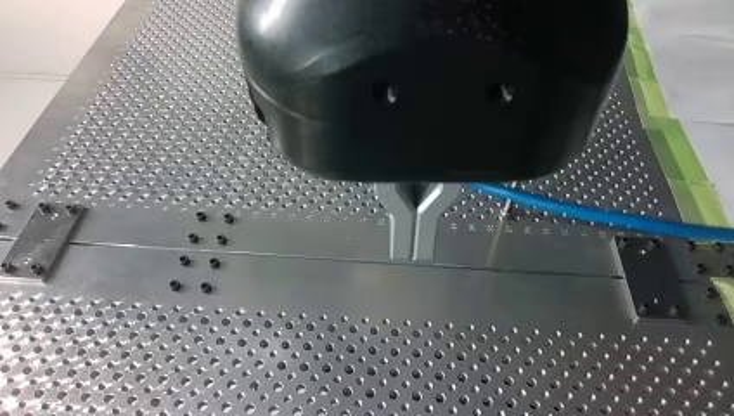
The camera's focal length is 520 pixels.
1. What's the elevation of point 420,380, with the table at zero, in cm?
About 0.0 cm
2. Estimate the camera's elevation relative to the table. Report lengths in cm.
About 44.0 cm
